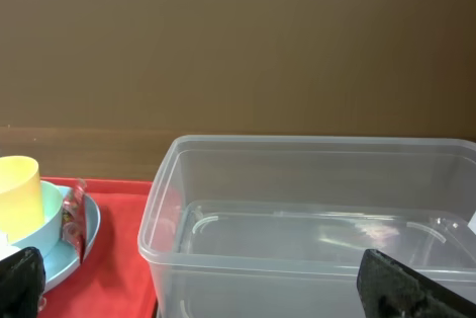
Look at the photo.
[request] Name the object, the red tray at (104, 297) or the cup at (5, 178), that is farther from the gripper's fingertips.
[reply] cup
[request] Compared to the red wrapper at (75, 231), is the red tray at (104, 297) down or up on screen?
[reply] down
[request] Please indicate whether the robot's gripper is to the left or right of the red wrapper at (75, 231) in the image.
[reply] right
